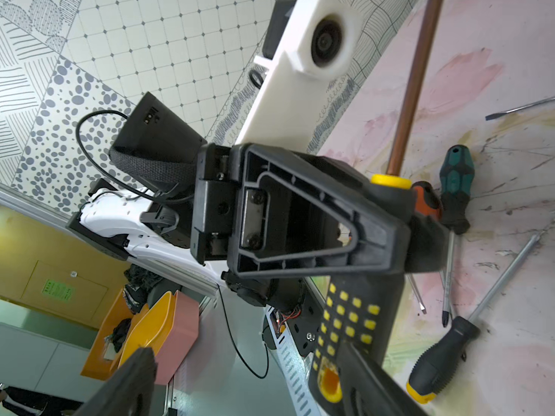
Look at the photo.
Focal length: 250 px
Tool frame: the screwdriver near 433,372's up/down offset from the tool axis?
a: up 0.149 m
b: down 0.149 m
b
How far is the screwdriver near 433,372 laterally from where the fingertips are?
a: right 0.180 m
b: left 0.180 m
a
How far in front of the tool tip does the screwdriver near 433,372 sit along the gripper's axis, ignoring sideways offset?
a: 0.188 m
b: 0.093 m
b
